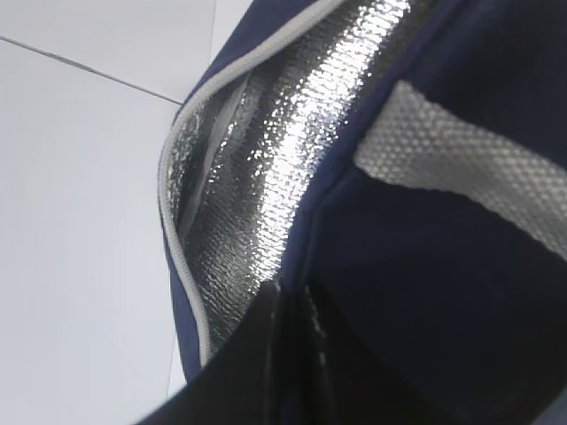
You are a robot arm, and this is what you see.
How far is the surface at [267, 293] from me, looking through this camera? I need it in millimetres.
Estimated at 106mm.

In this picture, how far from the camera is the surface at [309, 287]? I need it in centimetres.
Around 11.0cm.

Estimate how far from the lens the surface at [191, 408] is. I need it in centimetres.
6.4cm.

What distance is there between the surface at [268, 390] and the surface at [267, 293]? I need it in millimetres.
They're about 37mm apart.

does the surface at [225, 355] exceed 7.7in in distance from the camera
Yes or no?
no

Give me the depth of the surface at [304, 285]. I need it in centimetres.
That's 11.1cm.

